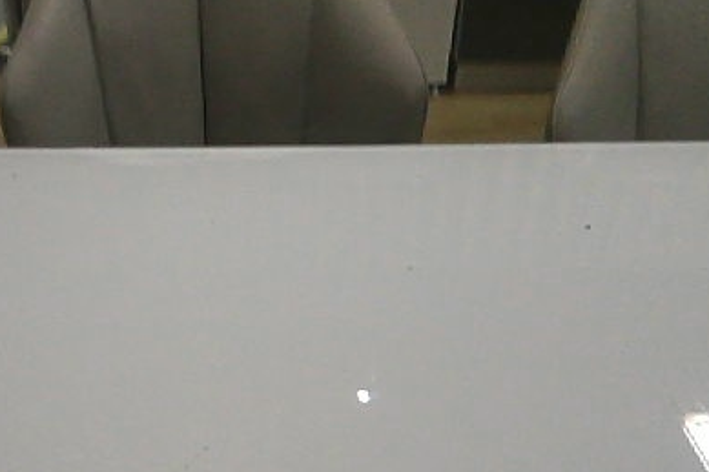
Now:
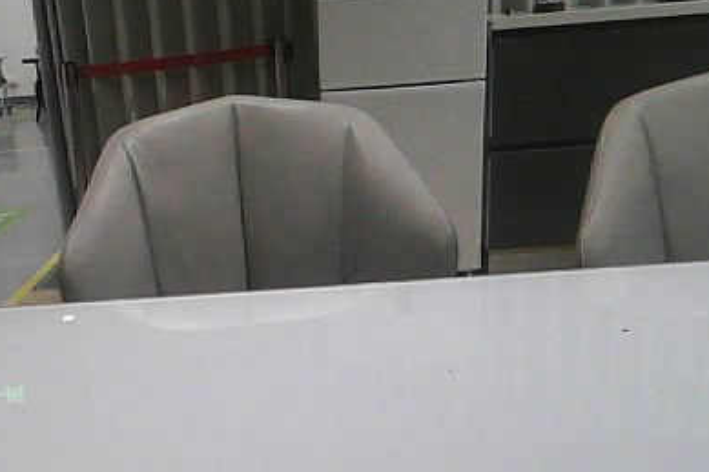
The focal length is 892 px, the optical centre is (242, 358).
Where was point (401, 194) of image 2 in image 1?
[373, 31]
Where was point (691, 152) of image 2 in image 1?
[681, 5]
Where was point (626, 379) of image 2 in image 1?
[581, 285]
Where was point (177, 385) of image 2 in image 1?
[127, 265]
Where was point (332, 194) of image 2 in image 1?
[299, 25]
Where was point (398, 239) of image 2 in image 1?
[366, 83]
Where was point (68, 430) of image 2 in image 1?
[13, 317]
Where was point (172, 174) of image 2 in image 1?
out of view
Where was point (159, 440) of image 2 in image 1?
[108, 334]
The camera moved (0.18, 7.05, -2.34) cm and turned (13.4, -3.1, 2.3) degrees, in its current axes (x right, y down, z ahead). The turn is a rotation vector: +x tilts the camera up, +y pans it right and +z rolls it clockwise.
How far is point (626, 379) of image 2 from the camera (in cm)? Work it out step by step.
In image 1: (581, 285)
Lens distortion: small
Without the rotation = (581, 285) rotated by (-13.4, 3.1, -2.3) degrees = (641, 480)
Disparity in y = 480 - 379 = 101 px
Pixels from centre = 480 - 358 = 122 px
Depth = (focal length · move down - pixels from centre · move ahead) / disparity = (892 · 7.05 - 122 · (-2.34)) / 101 = (6288.6 - (-285.48)) / 101 = 6574.08 / 101 = 65.1 cm
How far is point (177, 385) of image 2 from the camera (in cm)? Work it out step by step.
In image 1: (127, 265)
Lens distortion: small
Without the rotation = (127, 265) rotated by (-13.4, 3.1, -2.3) degrees = (176, 478)
Disparity in y = 478 - 385 = 93 px
Pixels from centre = 478 - 358 = 120 px
Depth = (focal length · move down - pixels from centre · move ahead) / disparity = (892 · 7.05 - 120 · (-2.34)) / 93 = (6288.6 - (-280.8)) / 93 = 6569.4 / 93 = 70.6 cm
